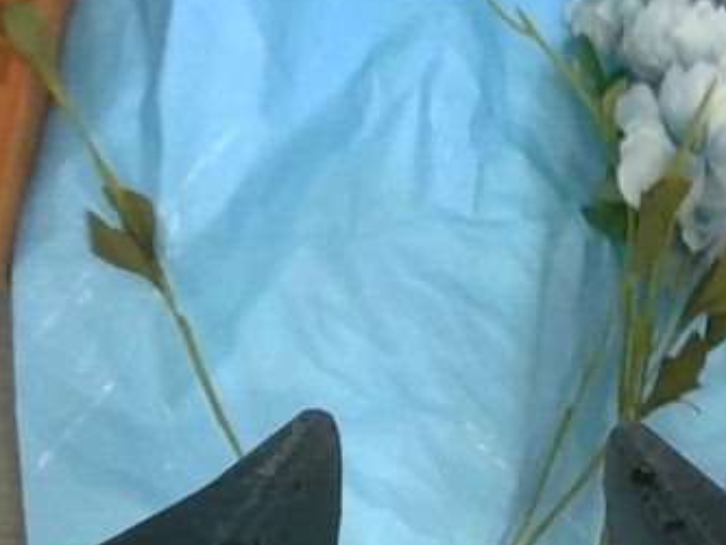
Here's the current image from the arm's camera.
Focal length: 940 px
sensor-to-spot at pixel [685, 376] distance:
15.5 inches
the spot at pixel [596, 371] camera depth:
17.2 inches
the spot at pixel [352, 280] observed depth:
17.0 inches
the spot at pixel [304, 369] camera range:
16.5 inches
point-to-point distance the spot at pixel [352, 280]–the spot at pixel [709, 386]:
7.2 inches
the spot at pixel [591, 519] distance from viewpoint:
16.6 inches
